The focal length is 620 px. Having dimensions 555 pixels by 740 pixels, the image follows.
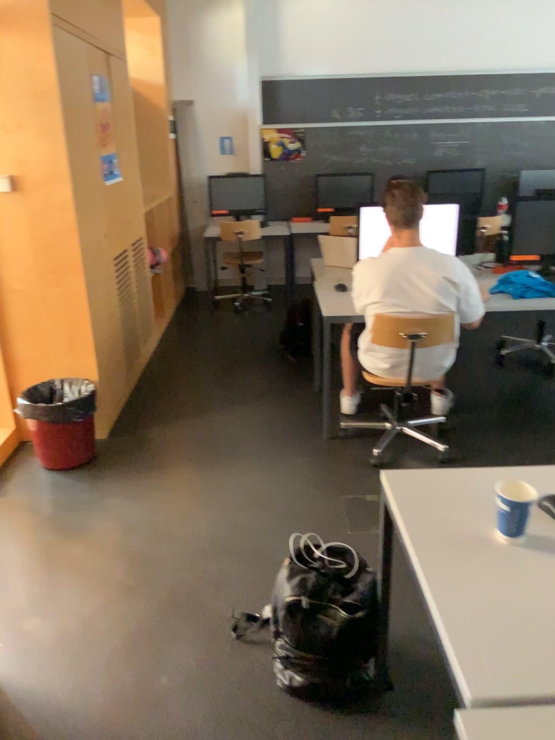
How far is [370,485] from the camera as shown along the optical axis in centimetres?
292

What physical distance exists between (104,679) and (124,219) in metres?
2.93

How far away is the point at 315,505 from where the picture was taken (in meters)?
2.75

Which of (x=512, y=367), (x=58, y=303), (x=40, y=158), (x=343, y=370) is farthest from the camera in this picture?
(x=512, y=367)

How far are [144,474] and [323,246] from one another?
1.91m

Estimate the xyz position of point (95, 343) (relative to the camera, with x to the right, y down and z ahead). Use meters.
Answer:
(-0.97, -0.10, 3.29)

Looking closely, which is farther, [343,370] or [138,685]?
[343,370]

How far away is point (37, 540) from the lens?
2545 millimetres

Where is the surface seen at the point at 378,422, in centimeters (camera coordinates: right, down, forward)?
(56, 33, 338)

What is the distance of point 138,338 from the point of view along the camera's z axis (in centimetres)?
443

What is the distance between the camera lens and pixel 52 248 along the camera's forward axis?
311cm

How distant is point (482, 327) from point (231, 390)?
1.80 meters

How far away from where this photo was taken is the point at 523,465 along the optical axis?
278 cm

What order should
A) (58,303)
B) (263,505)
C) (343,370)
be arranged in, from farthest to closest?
1. (343,370)
2. (58,303)
3. (263,505)

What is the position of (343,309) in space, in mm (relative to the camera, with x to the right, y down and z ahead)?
(337, -262, 3064)

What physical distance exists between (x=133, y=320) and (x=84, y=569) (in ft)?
7.15

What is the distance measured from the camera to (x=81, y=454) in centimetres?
310

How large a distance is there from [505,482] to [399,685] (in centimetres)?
81

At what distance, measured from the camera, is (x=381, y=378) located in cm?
299

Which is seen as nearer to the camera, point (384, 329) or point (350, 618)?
point (350, 618)

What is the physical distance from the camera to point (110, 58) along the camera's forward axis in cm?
361

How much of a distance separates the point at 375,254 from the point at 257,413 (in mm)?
1243
